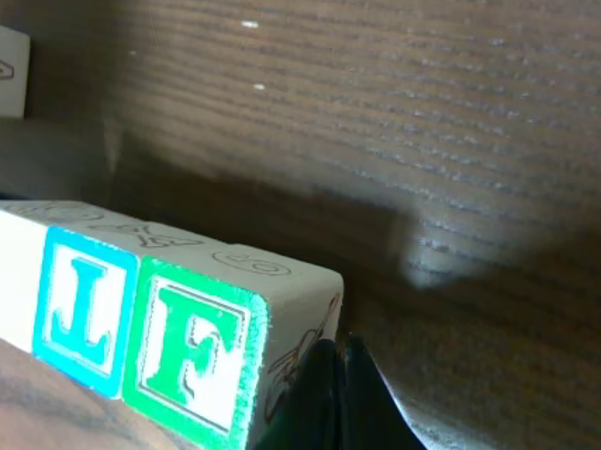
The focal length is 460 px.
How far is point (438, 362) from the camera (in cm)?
9.9
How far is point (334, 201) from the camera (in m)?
0.111
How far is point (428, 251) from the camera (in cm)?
10.0
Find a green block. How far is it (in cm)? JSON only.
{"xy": [199, 317], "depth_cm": 7.9}
